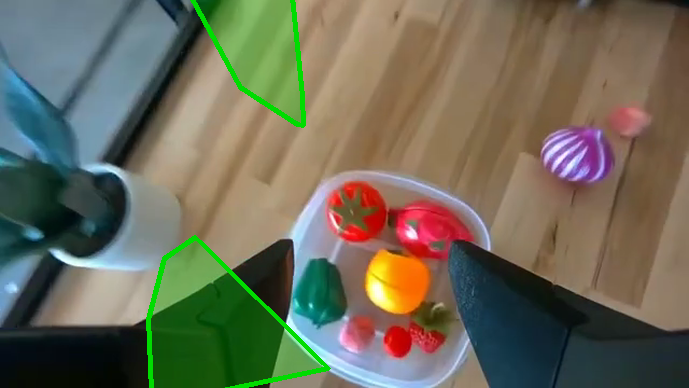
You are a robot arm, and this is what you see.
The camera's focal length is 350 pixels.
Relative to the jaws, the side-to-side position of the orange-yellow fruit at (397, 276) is 29 mm to the right.
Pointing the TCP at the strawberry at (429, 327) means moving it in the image down.
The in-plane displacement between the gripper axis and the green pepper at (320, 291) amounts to 33 mm to the left and 116 mm down.
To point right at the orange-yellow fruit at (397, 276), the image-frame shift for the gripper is down.
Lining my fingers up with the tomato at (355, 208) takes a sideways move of 4 mm to the left.
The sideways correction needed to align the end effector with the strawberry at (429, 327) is 55 mm to the right.
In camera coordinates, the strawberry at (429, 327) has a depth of 277 mm.
